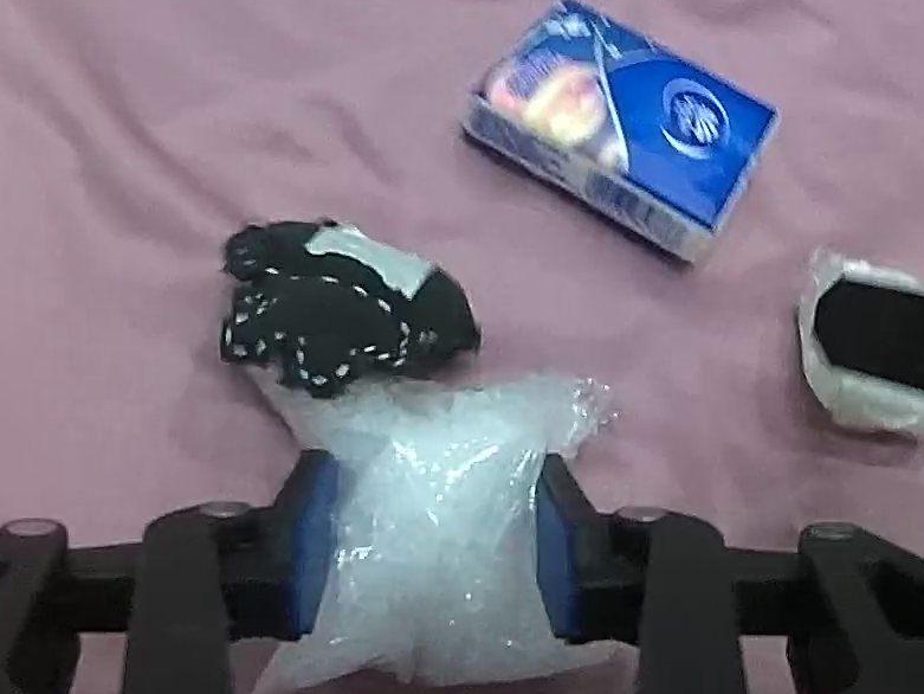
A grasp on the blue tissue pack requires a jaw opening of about 7 centimetres.
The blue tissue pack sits 22 centimetres from the camera.
